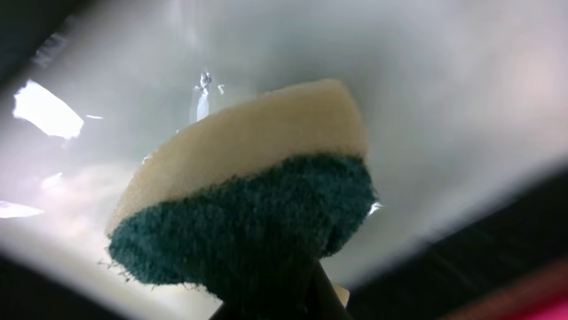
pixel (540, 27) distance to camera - 11 cm
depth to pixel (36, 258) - 13 cm
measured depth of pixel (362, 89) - 11 cm
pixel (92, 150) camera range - 11 cm
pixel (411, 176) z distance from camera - 14 cm
